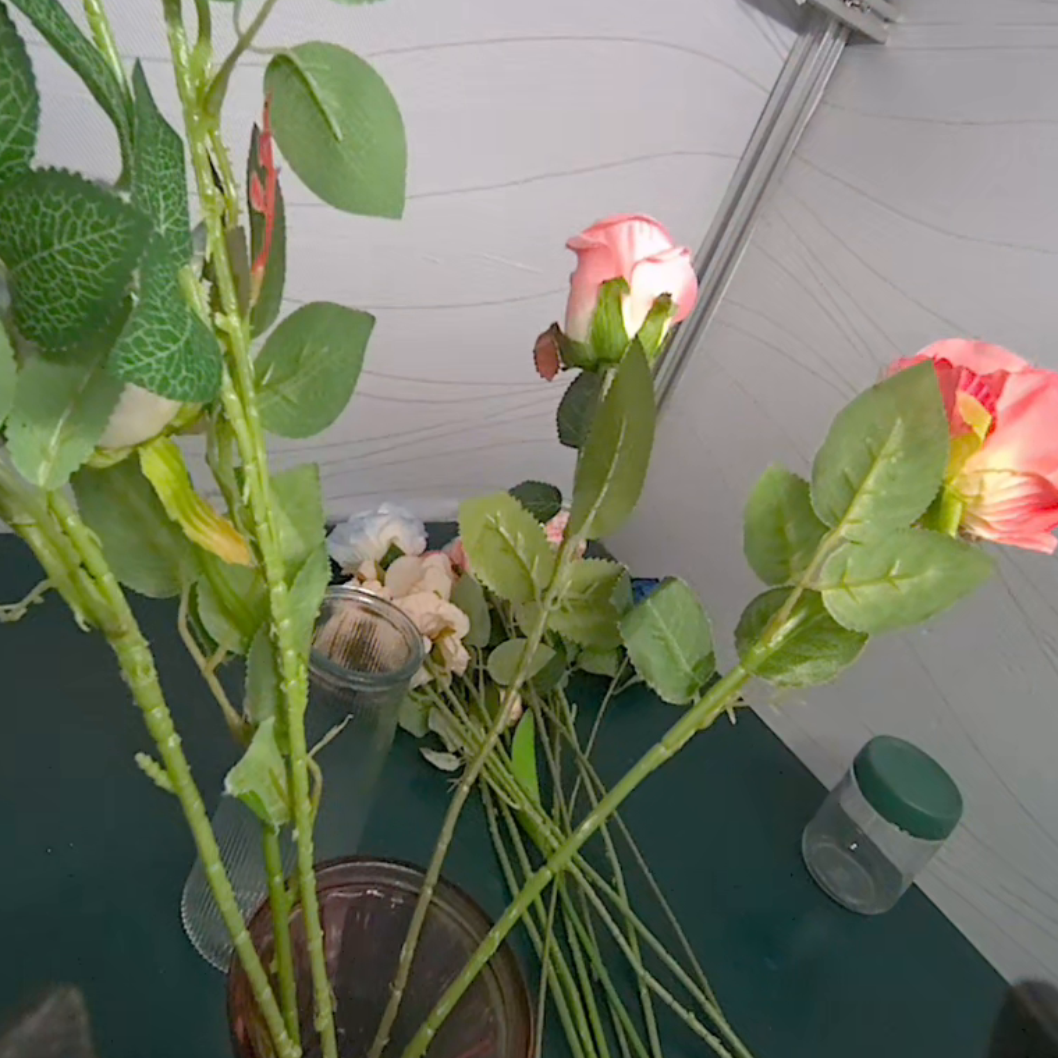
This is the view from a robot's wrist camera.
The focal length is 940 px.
How distant is the green-lidded jar near 888,813 from the coral bloom near 1018,414, in mm? Use a full sentence.
Taking depth into account, the coral bloom near 1018,414 and the green-lidded jar near 888,813 are 469 mm apart.

Of the two, the green-lidded jar near 888,813 and the coral bloom near 1018,414, which is closest to the camera? Use a full sentence.
Depth-wise, of the green-lidded jar near 888,813 and the coral bloom near 1018,414, the nearer is the coral bloom.

Let me know the length of the green-lidded jar near 888,813. Answer in mm. Use a full sentence.
Physically, the green-lidded jar near 888,813 is about 127 mm in length.

